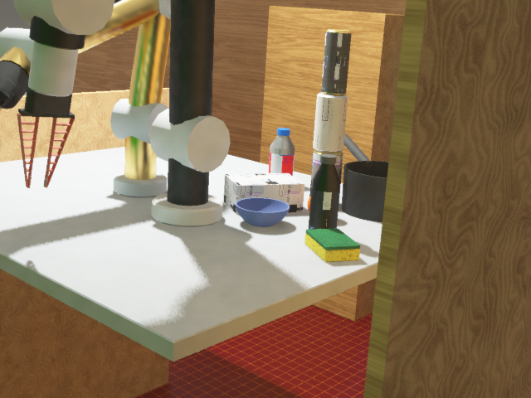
> how far between the bottle located at column 324, row 195 and the spot at pixel column 211, row 181
A. 0.3 ft
B. 3.4 ft
C. 1.6 ft
D. 0.7 ft
C.
> Could you estimate how far the box located at column 264, row 189 is from the camera?
A. 10.9 ft
B. 5.0 ft
B.
> Let me check the distance from the can located at column 336, row 62 to the box located at column 264, row 189.
A. 0.3 ft
B. 1.0 ft
C. 0.5 ft
D. 1.8 ft
B.
> what is distance of the bottle located at column 324, row 195 to the camera
A. 6.4 ft
B. 9.2 ft
C. 4.5 ft
C.
> What is the depth value of the can located at column 336, row 62?
A. 5.0 ft
B. 8.1 ft
C. 13.1 ft
A.
> What is the direct line distance between the spot at pixel column 303, row 350 and the spot at pixel column 368, row 94?
A. 6.9 ft
B. 3.3 ft
C. 1.6 ft
D. 0.7 ft
B.
> Can you tell me whether the spot at pixel column 239, row 374 or the spot at pixel column 2, row 119 is closer to the camera?
A. the spot at pixel column 239, row 374
B. the spot at pixel column 2, row 119
B.
> What depth does the camera see the spot at pixel column 225, row 198 at?
A. 16.2 ft
B. 9.2 ft
C. 5.2 ft
D. 28.4 ft
C.
